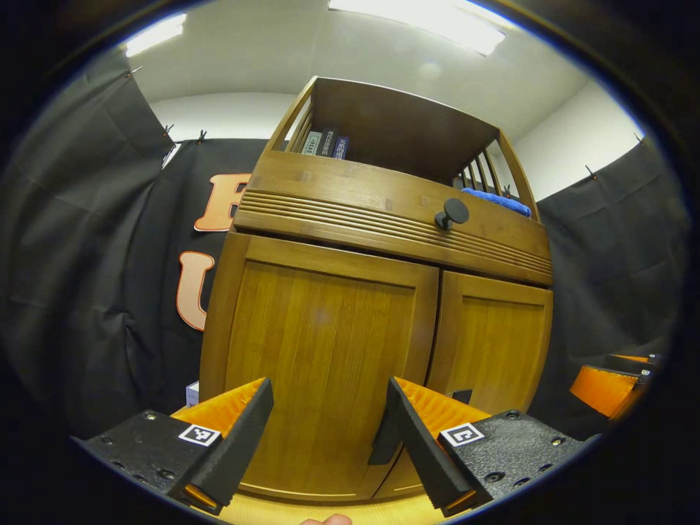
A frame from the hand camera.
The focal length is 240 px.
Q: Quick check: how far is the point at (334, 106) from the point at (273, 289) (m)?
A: Around 0.54 m
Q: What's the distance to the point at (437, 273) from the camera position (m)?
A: Around 0.20 m
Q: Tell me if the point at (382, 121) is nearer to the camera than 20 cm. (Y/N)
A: N
